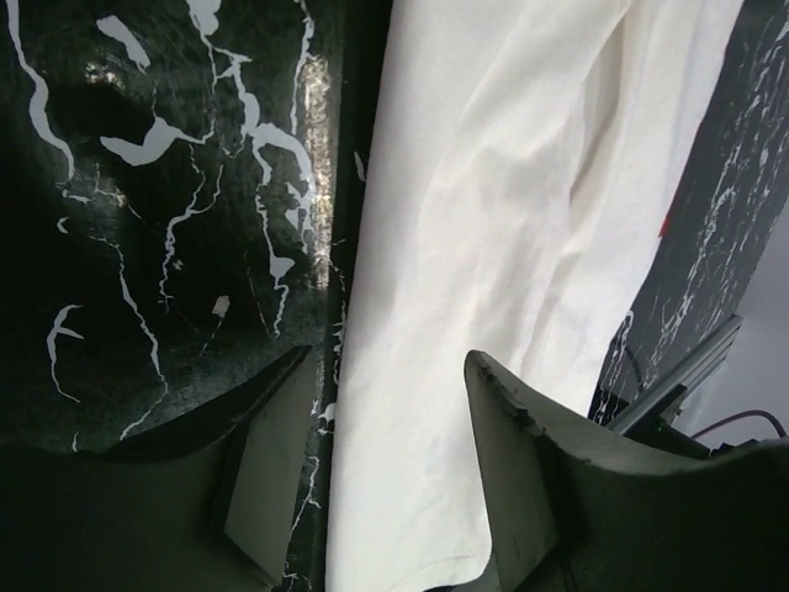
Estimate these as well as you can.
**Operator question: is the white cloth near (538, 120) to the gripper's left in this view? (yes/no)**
no

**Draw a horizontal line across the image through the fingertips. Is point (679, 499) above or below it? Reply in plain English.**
In the image, point (679, 499) is below the fingertips.

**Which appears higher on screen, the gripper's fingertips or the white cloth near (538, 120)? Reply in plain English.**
The white cloth near (538, 120) is higher in the image.

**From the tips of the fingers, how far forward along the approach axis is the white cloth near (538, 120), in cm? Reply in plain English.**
Along the tool axis, the white cloth near (538, 120) sits beyond the tool tip by 8.9 centimetres.

